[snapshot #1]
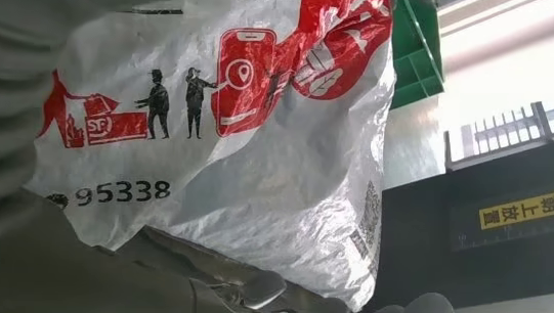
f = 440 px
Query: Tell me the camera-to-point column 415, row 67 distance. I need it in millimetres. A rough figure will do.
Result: ~596mm
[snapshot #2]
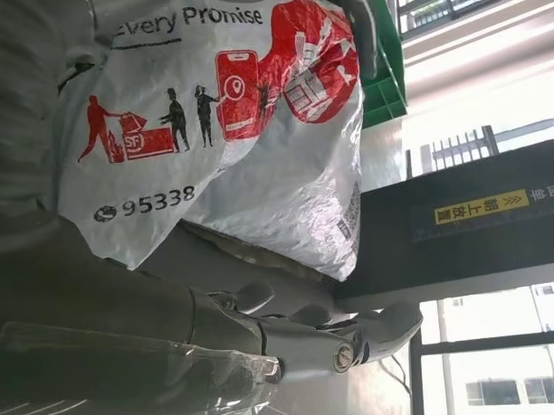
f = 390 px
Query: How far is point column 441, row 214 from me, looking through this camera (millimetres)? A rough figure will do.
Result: ~373mm
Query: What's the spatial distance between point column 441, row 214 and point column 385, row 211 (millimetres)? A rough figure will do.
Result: ~62mm
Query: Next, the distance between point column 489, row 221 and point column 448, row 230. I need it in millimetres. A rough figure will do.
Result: ~38mm
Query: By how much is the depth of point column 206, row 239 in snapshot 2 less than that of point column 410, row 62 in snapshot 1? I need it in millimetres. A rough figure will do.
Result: 335mm
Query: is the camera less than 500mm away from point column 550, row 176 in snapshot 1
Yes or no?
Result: Yes
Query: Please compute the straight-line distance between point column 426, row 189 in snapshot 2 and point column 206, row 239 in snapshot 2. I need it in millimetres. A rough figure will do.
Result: ~252mm
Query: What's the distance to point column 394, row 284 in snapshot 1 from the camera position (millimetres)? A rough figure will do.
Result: ~344mm
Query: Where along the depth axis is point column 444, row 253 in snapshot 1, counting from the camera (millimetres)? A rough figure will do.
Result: ~334mm
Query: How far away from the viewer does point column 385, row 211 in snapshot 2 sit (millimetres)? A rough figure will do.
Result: ~416mm
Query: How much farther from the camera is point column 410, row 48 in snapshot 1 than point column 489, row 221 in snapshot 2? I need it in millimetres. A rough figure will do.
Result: 248mm
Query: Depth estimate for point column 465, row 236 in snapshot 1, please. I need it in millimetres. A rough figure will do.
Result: ~332mm
